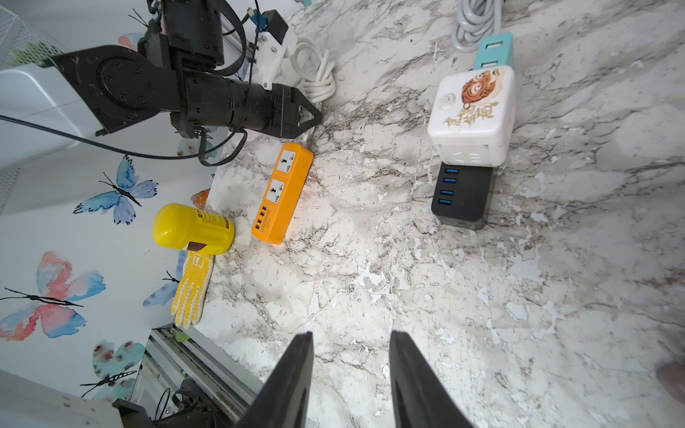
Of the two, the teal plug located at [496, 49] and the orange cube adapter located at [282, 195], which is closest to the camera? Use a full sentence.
In the depth comparison of the teal plug located at [496, 49] and the orange cube adapter located at [282, 195], the closer one is the teal plug.

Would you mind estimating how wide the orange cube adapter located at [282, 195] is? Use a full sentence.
The breadth of the orange cube adapter located at [282, 195] is about 5.3 cm.

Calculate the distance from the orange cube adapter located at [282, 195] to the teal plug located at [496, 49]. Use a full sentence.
The estimated distance from the teal plug located at [496, 49] to the orange cube adapter located at [282, 195] is 30.4 cm.

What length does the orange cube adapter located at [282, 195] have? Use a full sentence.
Based on the photo, the length of the orange cube adapter located at [282, 195] is estimated at 15.1 cm.

